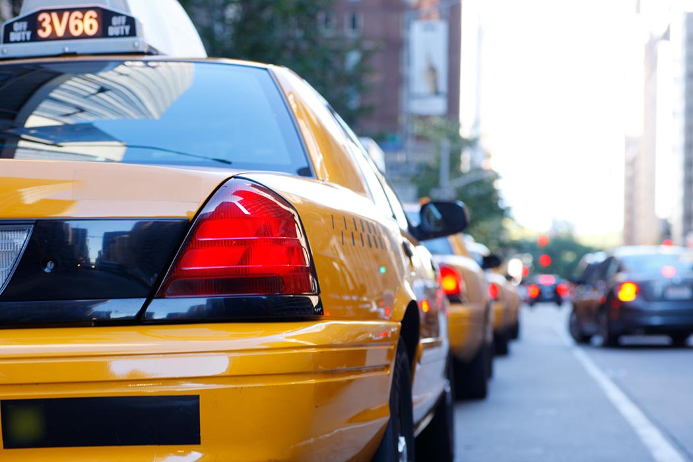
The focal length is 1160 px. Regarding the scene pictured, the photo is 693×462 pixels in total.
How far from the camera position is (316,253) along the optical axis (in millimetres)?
2879

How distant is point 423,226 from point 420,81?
4393 centimetres

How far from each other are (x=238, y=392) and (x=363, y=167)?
5.65 ft

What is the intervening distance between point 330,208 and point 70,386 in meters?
0.88

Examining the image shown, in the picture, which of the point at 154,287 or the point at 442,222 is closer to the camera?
the point at 154,287

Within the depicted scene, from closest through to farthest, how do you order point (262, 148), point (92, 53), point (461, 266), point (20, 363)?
1. point (20, 363)
2. point (262, 148)
3. point (92, 53)
4. point (461, 266)

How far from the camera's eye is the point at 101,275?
269 cm

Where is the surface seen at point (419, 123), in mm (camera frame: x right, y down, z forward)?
(4405, -6518, 70125)

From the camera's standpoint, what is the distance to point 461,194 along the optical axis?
60.3 metres

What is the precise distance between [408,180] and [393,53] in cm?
3095

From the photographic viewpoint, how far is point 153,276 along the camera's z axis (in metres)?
2.72

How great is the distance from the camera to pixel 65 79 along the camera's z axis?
3795 mm

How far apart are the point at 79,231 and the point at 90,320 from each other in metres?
0.21

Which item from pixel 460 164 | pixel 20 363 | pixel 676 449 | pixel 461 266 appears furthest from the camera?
pixel 460 164

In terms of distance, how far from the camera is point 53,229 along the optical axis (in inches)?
105

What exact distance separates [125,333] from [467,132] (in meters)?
69.4

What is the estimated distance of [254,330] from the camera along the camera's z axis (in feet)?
8.75

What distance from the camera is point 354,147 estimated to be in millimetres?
4207

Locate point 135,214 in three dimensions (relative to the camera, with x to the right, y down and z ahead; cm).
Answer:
(-49, -4, 271)

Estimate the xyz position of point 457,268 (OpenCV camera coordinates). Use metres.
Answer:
(0.84, 0.29, 8.82)

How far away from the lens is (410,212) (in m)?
9.33

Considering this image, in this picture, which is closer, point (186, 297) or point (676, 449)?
point (186, 297)

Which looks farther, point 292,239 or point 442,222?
point 442,222
